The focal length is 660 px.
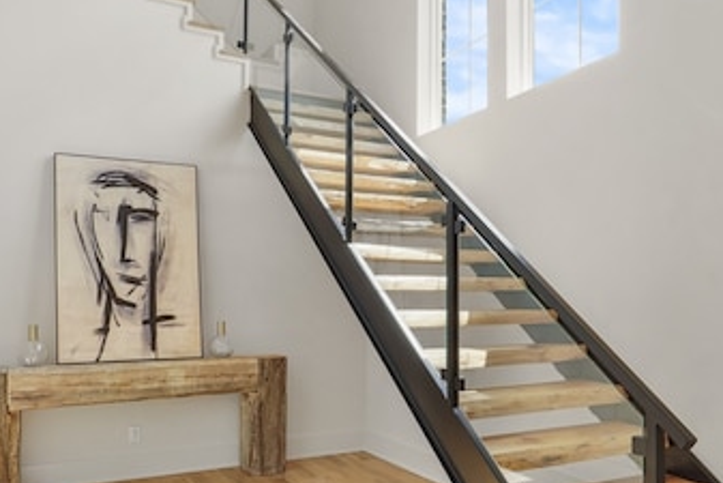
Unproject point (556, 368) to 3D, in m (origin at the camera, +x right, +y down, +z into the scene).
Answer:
(0.68, 0.45, 2.26)

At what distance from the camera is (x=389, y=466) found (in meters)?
4.69

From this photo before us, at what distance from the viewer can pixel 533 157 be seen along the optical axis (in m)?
3.69

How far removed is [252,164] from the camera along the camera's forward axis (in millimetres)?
5125

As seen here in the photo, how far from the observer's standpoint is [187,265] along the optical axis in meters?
4.70

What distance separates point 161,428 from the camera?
14.9 feet

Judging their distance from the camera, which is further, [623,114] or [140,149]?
[140,149]

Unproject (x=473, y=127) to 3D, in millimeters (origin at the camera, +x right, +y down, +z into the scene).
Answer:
(701, -696, 4195)

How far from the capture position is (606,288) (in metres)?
3.14

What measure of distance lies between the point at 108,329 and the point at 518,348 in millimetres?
2955

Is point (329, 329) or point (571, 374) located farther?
point (329, 329)

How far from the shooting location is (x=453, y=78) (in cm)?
465

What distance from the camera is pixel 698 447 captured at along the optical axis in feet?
8.68

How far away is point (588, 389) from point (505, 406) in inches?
15.5

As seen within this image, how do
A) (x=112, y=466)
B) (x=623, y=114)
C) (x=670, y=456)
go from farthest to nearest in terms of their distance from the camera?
(x=112, y=466) > (x=623, y=114) > (x=670, y=456)

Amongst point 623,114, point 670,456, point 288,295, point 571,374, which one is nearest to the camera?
point 571,374

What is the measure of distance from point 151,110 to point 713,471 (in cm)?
411

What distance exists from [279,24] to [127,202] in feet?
7.38

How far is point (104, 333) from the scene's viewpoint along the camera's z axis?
4311mm

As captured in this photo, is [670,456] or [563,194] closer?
[670,456]

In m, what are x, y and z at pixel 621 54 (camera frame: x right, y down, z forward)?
(1.22, -0.86, 3.16)

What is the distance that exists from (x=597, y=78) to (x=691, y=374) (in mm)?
1484

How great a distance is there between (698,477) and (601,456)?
0.93 metres
